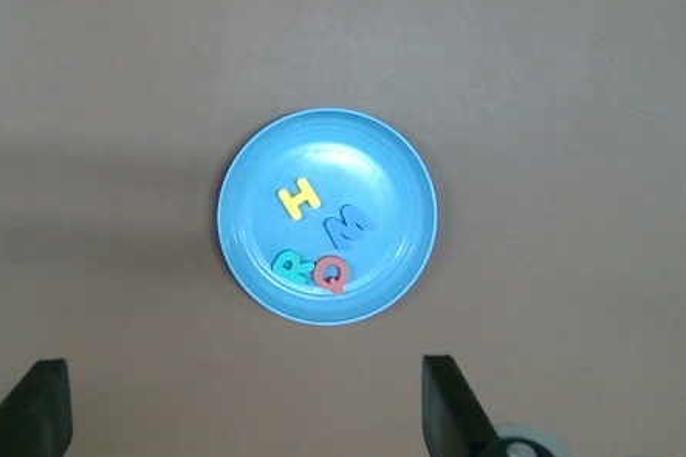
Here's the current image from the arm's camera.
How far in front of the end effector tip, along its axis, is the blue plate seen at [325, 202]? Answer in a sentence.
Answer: In the gripper's forward direction, the gap from the tips to the blue plate seen at [325, 202] measures 38.6 centimetres.
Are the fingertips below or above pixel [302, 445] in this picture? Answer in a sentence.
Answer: The fingertips appear above pixel [302, 445] in the picture.
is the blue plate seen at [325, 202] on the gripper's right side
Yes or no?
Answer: yes
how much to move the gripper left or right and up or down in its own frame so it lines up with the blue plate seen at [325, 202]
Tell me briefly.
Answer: Go 5.0 centimetres to the right and 3.6 centimetres down.
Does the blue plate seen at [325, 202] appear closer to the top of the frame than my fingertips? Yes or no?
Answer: Yes.
